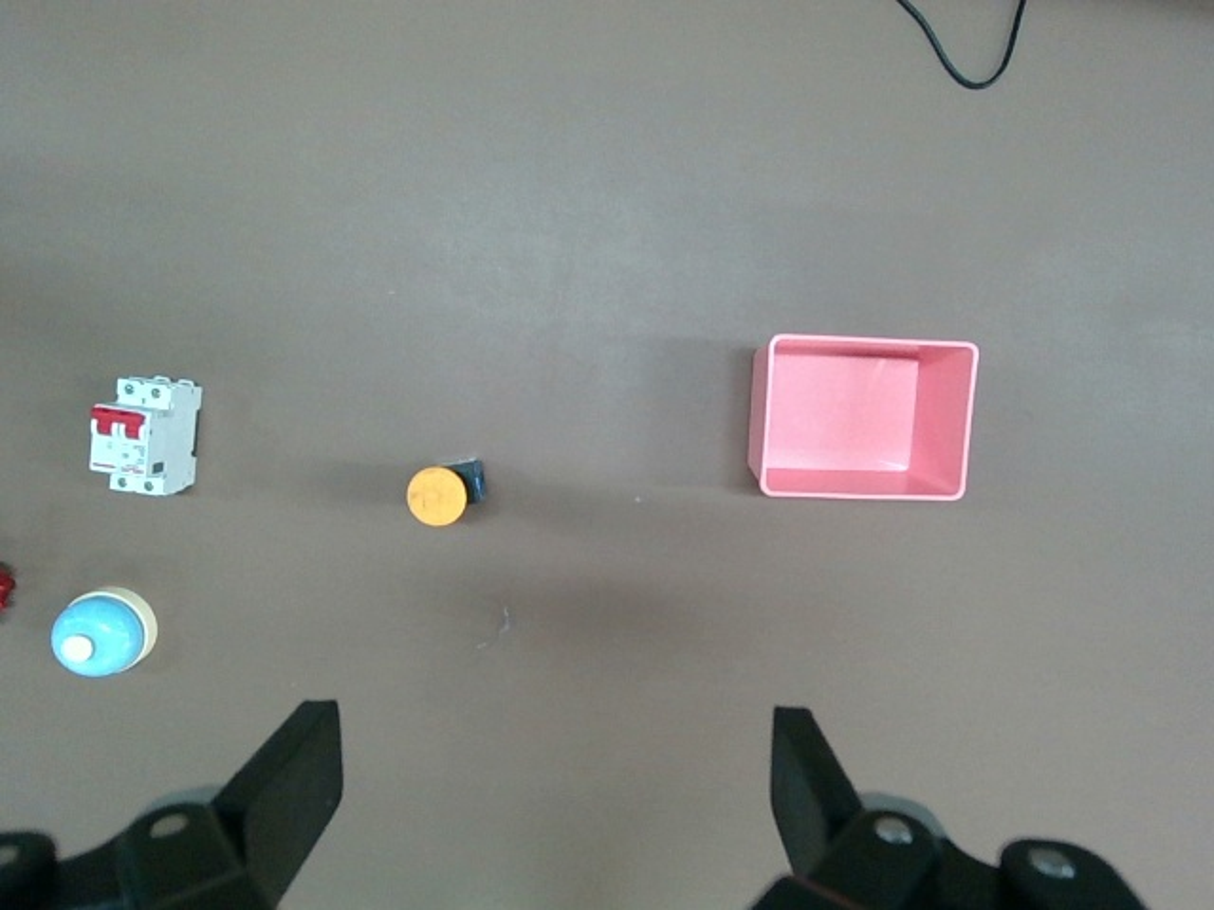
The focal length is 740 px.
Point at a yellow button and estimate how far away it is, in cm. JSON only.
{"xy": [437, 493], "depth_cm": 47.9}
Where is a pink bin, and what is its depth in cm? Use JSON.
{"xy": [858, 418], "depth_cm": 56.6}
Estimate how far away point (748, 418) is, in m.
0.562
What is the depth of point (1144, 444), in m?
0.582
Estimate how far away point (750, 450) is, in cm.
55.9
